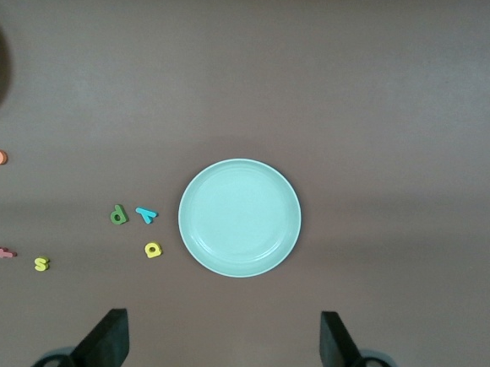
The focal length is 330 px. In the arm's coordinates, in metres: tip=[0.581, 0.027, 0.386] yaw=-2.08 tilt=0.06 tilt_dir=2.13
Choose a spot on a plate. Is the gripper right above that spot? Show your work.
Plate: at (240, 210)
Spot straight below the gripper: (246, 196)
Error right in the picture: about -0.011 m
Error up in the picture: about -0.023 m
Picture right, in the arm's axes = (cos(yaw), sin(yaw)) = (cos(-2.08), sin(-2.08)) = (-0.487, -0.873)
Picture up, in the arm's axes = (-sin(yaw), cos(yaw)) = (0.873, -0.487)
Move = error right * picture right + error up * picture up = -0.011 * (-0.487, -0.873) + (-0.023) * (0.873, -0.487) = (-0.015, 0.021) m
Goal = tip + move = (0.581, 0.027) + (-0.015, 0.021) = (0.566, 0.048) m
Distance to move = sqrt((-0.015)^2 + 0.021^2) = 0.026 m
Lined up (within 0.02 m)? 0.026 >= 0.02, so no
